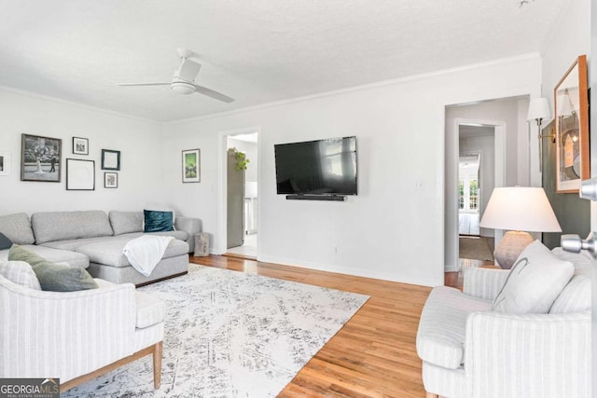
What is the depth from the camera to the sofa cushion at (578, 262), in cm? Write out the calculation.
Edge pixels: (551, 251), (592, 258)
True span across the view ≈ 20.6 cm
Span in pixels = √((592 - 551)² + (258 - 251)²) = 42 px
Focal length ≈ 310 px
Distance from the camera = focal length × true span / span in pixels = 310 × 20.6 / 42 = 152.0 cm
